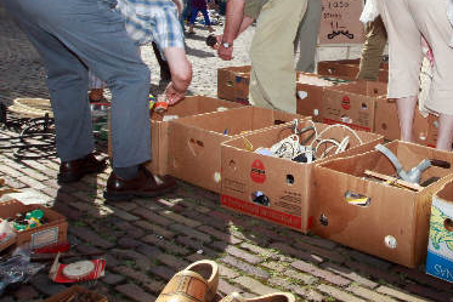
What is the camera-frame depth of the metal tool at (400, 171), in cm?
311.5
